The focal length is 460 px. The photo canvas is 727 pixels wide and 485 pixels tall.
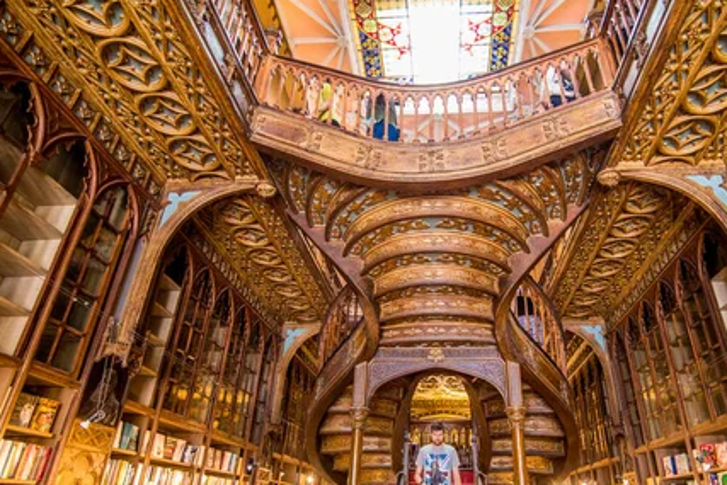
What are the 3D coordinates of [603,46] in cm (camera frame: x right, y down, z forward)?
(213, -172, 400)

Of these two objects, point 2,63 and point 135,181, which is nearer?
point 2,63

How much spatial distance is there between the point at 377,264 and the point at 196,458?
2.96 meters

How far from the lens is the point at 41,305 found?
3330 mm

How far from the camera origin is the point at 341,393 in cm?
543

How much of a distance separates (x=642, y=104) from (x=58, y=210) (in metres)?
4.38

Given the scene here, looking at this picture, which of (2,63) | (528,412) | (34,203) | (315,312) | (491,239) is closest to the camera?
(2,63)

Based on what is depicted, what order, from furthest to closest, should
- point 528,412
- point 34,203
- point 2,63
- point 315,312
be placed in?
point 315,312, point 528,412, point 34,203, point 2,63

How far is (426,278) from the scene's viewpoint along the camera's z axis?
4.46 m

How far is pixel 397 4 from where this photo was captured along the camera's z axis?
767cm

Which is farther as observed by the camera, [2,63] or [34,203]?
[34,203]

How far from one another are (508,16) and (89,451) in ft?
25.5

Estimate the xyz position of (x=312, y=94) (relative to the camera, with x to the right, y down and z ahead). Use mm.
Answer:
(-513, -1553, 5097)

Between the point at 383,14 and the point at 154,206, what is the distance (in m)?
5.28

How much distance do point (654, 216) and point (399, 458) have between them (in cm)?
413

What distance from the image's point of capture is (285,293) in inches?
269

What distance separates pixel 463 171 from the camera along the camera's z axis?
3.89 metres

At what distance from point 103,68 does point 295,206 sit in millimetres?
1725

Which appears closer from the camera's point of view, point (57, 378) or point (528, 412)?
point (57, 378)

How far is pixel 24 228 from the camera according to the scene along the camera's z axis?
348 cm

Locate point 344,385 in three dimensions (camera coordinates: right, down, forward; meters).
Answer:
(-0.20, 1.65, 5.26)

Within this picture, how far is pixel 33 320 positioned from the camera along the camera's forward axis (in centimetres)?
325

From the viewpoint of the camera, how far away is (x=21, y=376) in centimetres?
309
